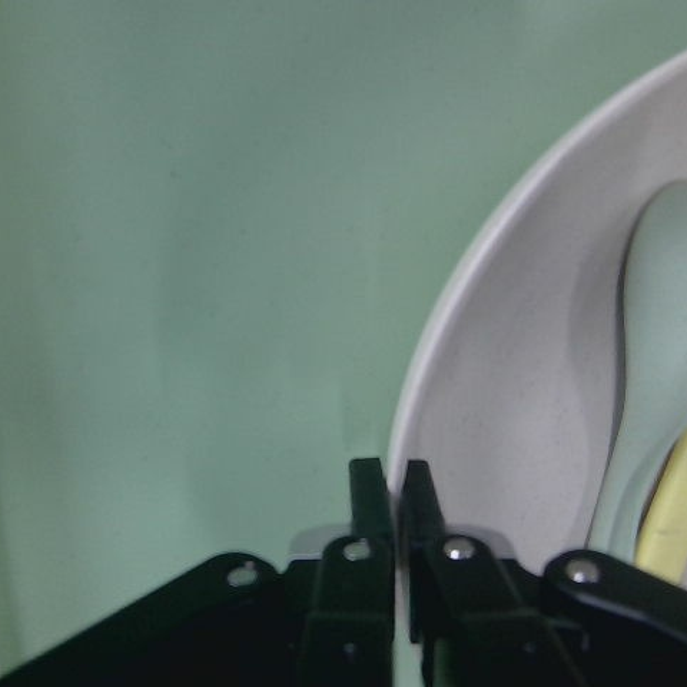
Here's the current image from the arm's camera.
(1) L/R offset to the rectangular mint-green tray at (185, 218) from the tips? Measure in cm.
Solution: Left: 4.6 centimeters.
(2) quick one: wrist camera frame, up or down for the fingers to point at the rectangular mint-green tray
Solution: Up.
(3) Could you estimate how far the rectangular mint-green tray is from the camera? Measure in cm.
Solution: 14.6 centimeters.
